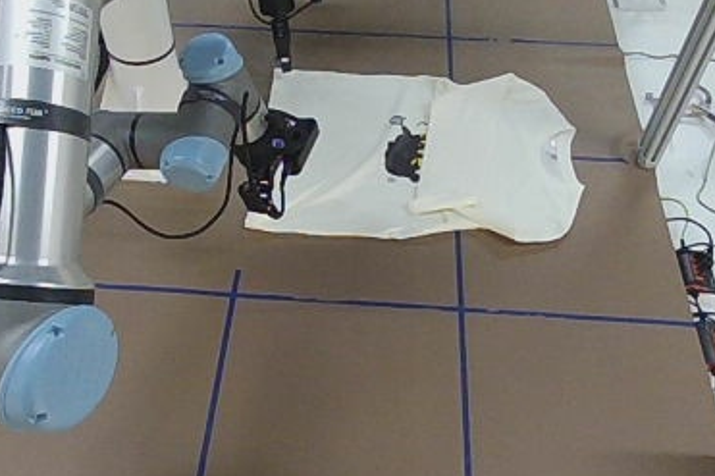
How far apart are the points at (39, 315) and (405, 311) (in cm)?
73.5
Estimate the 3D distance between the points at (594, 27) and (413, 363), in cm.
107.8
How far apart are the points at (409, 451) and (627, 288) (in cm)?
51.5
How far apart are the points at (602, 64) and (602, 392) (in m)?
0.87
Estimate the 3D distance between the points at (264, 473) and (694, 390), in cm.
69.8
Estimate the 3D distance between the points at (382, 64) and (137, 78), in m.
0.60
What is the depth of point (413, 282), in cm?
126.7
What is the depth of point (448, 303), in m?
1.24
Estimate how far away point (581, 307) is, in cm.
123.9
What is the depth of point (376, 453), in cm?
107.8
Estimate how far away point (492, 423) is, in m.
1.11
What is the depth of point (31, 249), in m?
0.61
